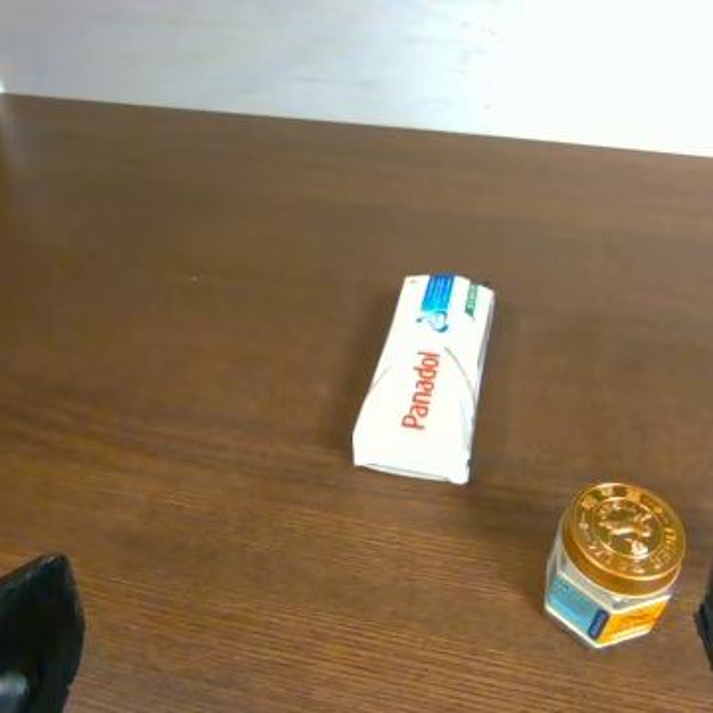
If the jaws kept going straight ahead, would they pass within 5 cm of the container located at 618,551? True or false?
False
Suppose you drive the end effector forward by 4.9 cm. Would you still come up short of the container located at 618,551? True or false?
True
